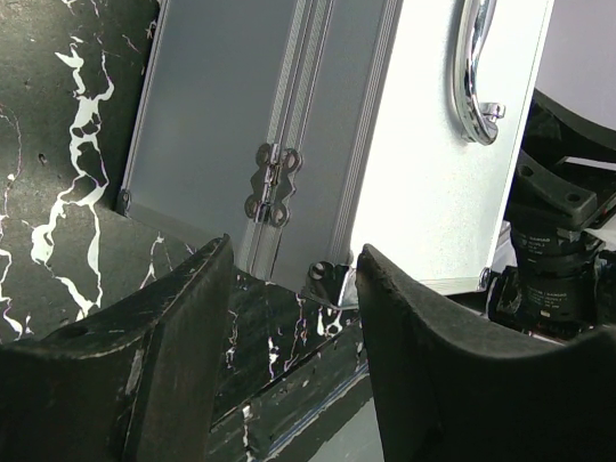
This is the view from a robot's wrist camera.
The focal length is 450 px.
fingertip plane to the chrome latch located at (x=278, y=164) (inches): 1.2
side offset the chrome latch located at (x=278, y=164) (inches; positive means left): 0.2
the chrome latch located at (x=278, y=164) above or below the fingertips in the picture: above
